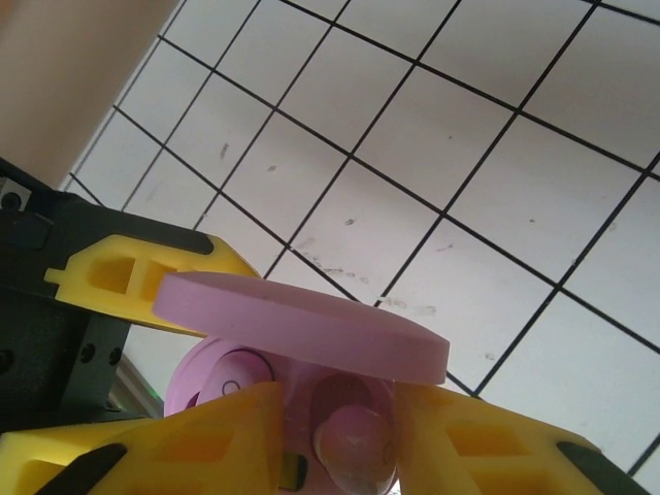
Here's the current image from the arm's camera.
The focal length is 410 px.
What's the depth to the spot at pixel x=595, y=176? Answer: 29.5 centimeters
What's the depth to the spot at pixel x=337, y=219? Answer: 36.3 centimeters
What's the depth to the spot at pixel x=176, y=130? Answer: 45.0 centimeters
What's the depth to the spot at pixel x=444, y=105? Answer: 34.4 centimeters
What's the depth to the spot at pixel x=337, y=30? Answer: 39.5 centimeters
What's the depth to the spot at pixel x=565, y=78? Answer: 31.3 centimeters
